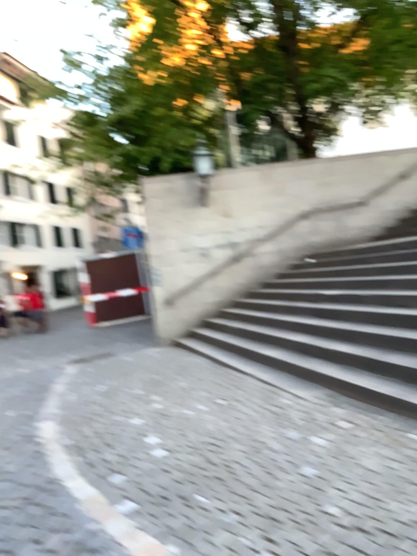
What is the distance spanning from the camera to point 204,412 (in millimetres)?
4316

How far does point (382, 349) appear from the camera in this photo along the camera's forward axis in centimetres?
462

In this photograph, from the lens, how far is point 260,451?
3.36 m

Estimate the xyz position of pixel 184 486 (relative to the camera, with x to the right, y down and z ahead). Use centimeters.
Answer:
(-15, 140, 305)

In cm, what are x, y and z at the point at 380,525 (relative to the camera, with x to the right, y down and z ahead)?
(83, 122, 226)

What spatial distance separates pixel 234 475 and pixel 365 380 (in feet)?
5.57

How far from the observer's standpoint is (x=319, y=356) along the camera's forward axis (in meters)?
4.94

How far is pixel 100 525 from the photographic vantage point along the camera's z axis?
9.08ft

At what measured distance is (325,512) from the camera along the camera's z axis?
245 cm

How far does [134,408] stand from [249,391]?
1.19m

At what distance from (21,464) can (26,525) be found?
3.35 ft

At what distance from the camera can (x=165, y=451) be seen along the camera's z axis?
366 cm

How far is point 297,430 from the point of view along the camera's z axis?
3.65 metres

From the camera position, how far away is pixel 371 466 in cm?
289

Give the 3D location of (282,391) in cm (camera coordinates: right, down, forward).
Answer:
(73, 117, 458)
